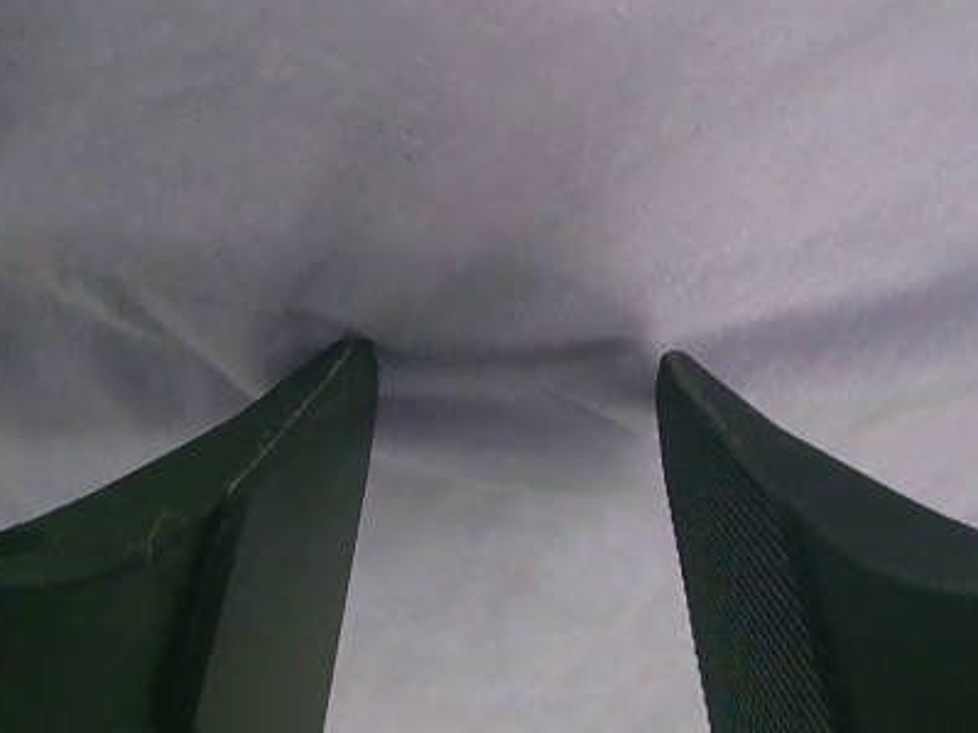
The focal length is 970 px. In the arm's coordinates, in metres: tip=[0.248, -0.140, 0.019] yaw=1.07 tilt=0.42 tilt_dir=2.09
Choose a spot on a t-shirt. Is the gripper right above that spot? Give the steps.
T-shirt: at (542, 23)
Where the gripper would land: (503, 359)
Offset right in the picture ≈ 0.006 m
Offset up in the picture ≈ 0.052 m
Picture right, in the arm's axes = (cos(yaw), sin(yaw)) = (cos(1.07), sin(1.07)) = (0.480, 0.877)
Picture up, in the arm's axes = (-sin(yaw), cos(yaw)) = (-0.877, 0.480)
Move = offset right · picture right + offset up · picture up = 0.006 · (0.480, 0.877) + 0.052 · (-0.877, 0.480) = (-0.043, 0.030) m
Goal = tip + move = (0.248, -0.140) + (-0.043, 0.030) = (0.205, -0.110) m
Length of the move = √((-0.043)² + 0.030²) = 0.052 m
Lined up (within 0.02 m)? 0.052 ≥ 0.02, so no
